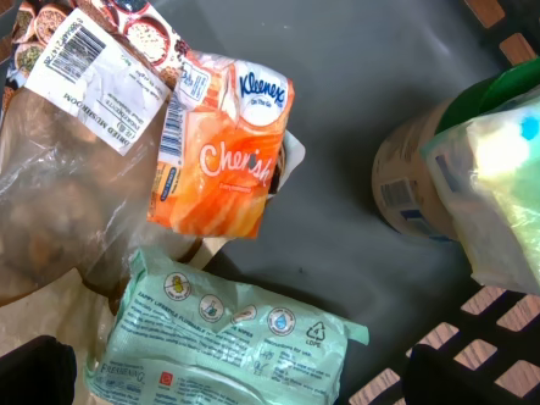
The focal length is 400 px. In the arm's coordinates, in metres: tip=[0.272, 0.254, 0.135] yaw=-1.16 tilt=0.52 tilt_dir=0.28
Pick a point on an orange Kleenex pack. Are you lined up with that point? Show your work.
Orange Kleenex pack: at (232, 99)
Where the gripper would land: (219, 304)
Error right in the image ~ 0.003 m
Error up in the image ~ 0.085 m
Image right, in the arm's axes = (cos(yaw), sin(yaw)) = (cos(-1.16), sin(-1.16)) = (0.399, -0.917)
Image up, in the arm's axes = (-sin(yaw), cos(yaw)) = (0.917, 0.399)
Move = error right * image right + error up * image up = 0.003 * (0.399, -0.917) + 0.085 * (0.917, 0.399) = (0.079, 0.031) m
New position = tip + move = (0.272, 0.254) + (0.079, 0.031) = (0.351, 0.285) m
Distance to move = sqrt(0.079**2 + 0.031**2) = 0.085 m
Lined up (within 0.02 m)? 0.085 >= 0.02, so no
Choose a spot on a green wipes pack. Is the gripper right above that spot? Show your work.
Green wipes pack: at (222, 365)
Where the gripper would land: (219, 304)
Error right in the image ~ 0.001 m
Error up in the image ~ -0.027 m
Image right, in the arm's axes = (cos(yaw), sin(yaw)) = (cos(-1.16), sin(-1.16)) = (0.399, -0.917)
Image up, in the arm's axes = (-sin(yaw), cos(yaw)) = (0.917, 0.399)
Move = error right * image right + error up * image up = 0.001 * (0.399, -0.917) + (-0.027) * (0.917, 0.399) = (-0.024, -0.012) m
New position = tip + move = (0.272, 0.254) + (-0.024, -0.012) = (0.248, 0.242) m
Distance to move = sqrt((-0.024)**2 + (-0.012)**2) = 0.027 m
Lined up (within 0.02 m)? 0.027 >= 0.02, so no
